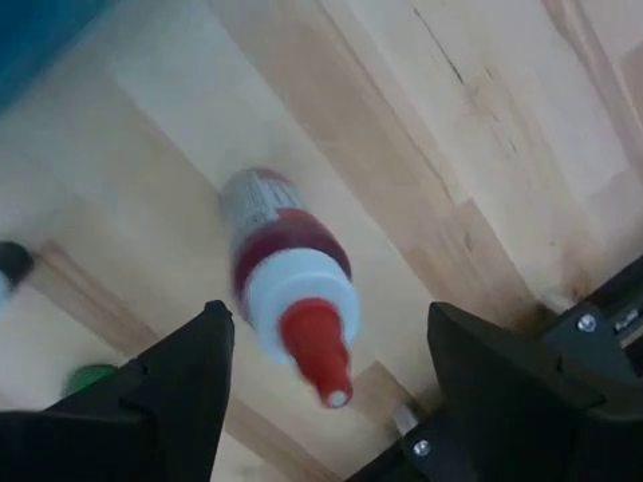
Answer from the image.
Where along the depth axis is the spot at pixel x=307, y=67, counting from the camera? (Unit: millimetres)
Estimated at 177mm.

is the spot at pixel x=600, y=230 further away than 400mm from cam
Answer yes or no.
no

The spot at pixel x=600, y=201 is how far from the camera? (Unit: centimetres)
23.8cm from the camera.

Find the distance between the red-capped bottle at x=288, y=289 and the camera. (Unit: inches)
The depth is 4.0in.

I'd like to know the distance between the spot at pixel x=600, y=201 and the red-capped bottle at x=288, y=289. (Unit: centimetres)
Around 20.8cm, point to point.

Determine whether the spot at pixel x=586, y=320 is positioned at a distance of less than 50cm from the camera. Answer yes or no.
yes

